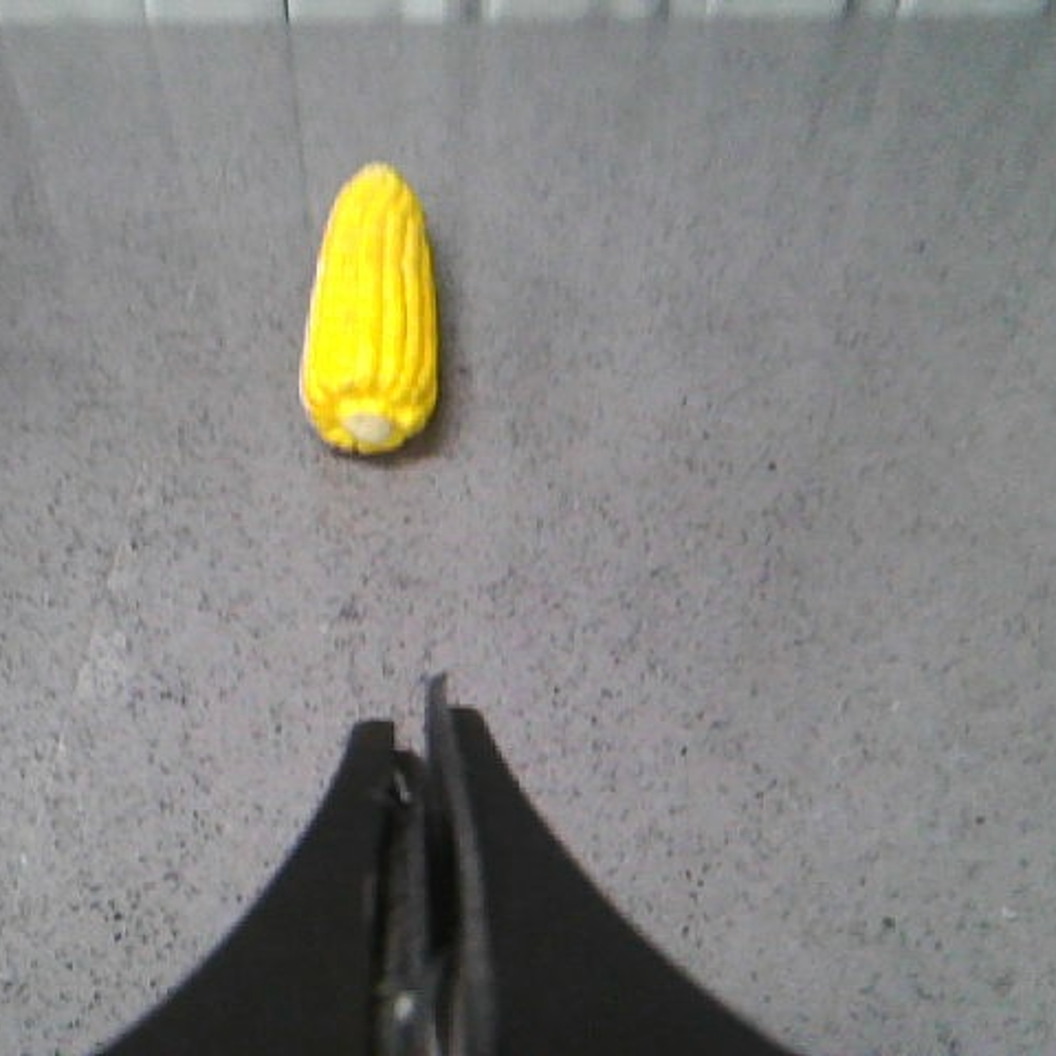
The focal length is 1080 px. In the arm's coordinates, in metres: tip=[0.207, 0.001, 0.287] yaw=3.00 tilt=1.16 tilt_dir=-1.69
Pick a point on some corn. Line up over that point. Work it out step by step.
Corn: pixel (370, 328)
Spot straight below the gripper: below the picture
Error right in the picture ≈ -0.022 m
Error up in the picture ≈ 0.269 m
Picture right, in the arm's axes = (cos(yaw), sin(yaw)) = (cos(3.00), sin(3.00)) = (-0.990, 0.141)
Picture up, in the arm's axes = (-sin(yaw), cos(yaw)) = (-0.141, -0.990)
Move = error right × picture right + error up × picture up = -0.022 × (-0.990, 0.141) + 0.269 × (-0.141, -0.990) = (-0.016, -0.269) m
Goal = tip + move = (0.207, 0.001) + (-0.016, -0.269) = (0.191, -0.268) m
Distance to move = √((-0.016)² + (-0.269)²) = 0.269 m
Lined up already (within 0.02 m)? 0.269 ≥ 0.02, so no
